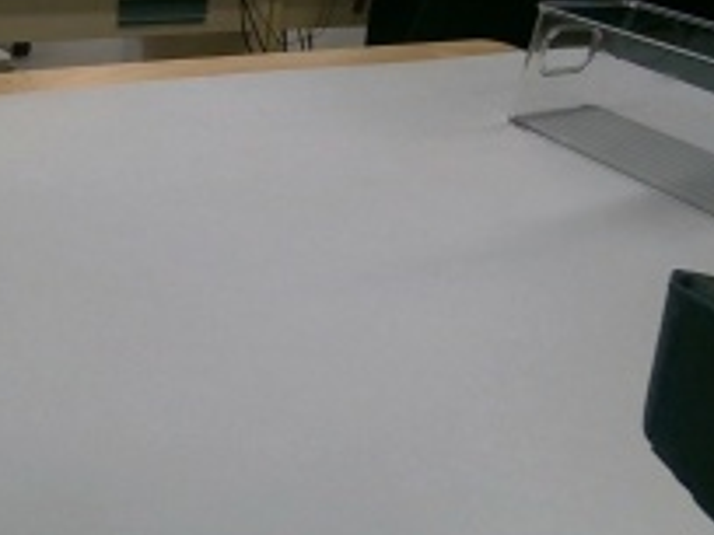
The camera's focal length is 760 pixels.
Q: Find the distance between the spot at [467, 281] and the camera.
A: approx. 12.5 inches
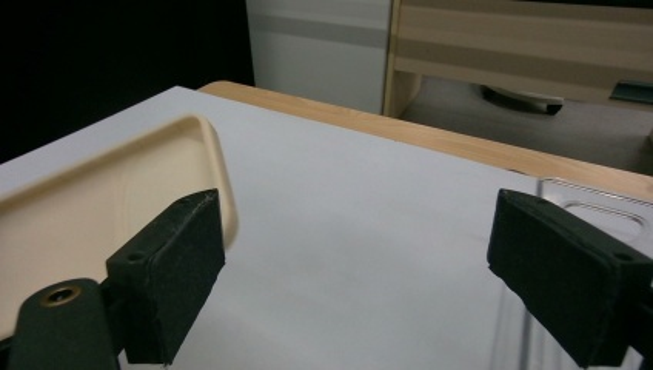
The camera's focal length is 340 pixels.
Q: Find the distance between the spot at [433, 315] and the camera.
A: approx. 9.5 inches
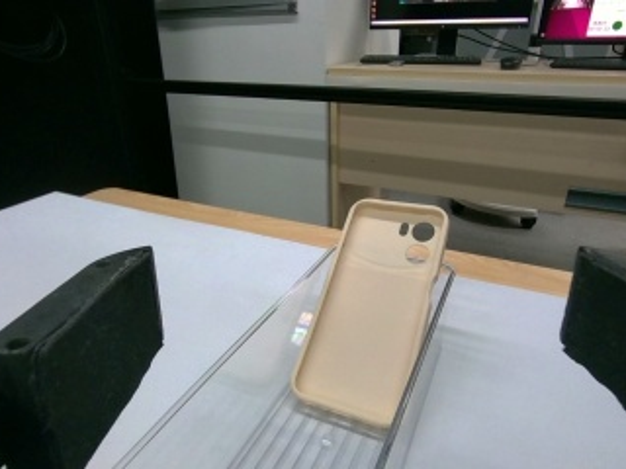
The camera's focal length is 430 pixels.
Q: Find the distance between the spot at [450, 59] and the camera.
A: approx. 59.3 inches
